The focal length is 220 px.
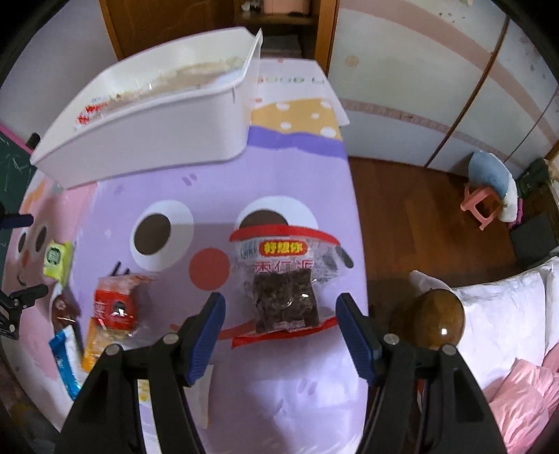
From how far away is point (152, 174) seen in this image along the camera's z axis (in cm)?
18.6

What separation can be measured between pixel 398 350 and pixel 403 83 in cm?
97.1

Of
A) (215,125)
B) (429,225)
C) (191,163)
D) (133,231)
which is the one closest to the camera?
(215,125)

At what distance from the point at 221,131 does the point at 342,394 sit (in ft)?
0.71

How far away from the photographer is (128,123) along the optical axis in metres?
0.12

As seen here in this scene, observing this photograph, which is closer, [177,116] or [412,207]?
[177,116]

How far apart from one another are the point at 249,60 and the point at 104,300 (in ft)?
0.69

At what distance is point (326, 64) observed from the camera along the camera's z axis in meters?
0.56

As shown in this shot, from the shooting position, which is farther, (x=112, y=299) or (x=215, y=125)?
(x=215, y=125)

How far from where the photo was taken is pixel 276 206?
171 mm

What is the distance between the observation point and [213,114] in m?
0.13

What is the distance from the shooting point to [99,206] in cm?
17.3

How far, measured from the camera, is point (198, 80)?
17.1 cm

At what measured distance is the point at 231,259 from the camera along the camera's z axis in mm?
154

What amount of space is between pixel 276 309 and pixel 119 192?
0.670ft

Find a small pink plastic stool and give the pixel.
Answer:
(480,204)

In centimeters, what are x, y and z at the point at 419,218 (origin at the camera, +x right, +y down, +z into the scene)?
(72.9, -11.1, 94.2)

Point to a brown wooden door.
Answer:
[167, 21]

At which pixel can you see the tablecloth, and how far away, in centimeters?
[279, 182], 18.1 centimeters

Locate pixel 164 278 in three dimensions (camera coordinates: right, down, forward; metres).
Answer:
(-0.091, 0.030, 0.147)
